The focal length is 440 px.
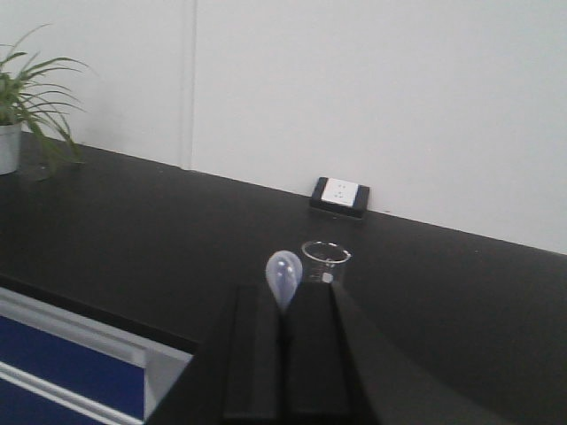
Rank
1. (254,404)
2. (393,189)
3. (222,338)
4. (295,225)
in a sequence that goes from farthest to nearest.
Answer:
1. (393,189)
2. (295,225)
3. (222,338)
4. (254,404)

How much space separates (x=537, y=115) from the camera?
1.03 meters

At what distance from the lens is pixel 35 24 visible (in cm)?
138.4

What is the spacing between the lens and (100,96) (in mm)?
1390

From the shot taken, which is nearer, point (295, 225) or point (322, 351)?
point (322, 351)

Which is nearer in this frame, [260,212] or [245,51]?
[260,212]

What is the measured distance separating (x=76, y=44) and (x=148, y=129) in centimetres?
33.9

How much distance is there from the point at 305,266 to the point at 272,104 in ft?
2.17

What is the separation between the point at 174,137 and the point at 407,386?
134.7 centimetres

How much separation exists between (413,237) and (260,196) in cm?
41.9

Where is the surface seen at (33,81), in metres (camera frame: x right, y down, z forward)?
(-0.823, -0.389, 1.454)

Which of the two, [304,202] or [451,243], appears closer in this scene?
[451,243]

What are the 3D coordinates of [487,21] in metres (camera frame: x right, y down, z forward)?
(0.469, -0.407, 1.010)

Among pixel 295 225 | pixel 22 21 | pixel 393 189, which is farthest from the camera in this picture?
pixel 22 21

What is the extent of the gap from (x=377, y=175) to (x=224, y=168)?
0.46m

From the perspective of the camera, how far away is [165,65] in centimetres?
128.9

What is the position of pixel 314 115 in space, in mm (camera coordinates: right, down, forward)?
(85, -228, 1196)

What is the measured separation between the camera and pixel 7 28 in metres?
1.42

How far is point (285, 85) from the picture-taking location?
1196 mm

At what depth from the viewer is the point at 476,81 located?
105.2 centimetres

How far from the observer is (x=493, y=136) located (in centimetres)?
107.4

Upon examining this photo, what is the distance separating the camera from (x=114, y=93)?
4.497ft

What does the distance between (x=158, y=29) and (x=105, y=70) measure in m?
0.23
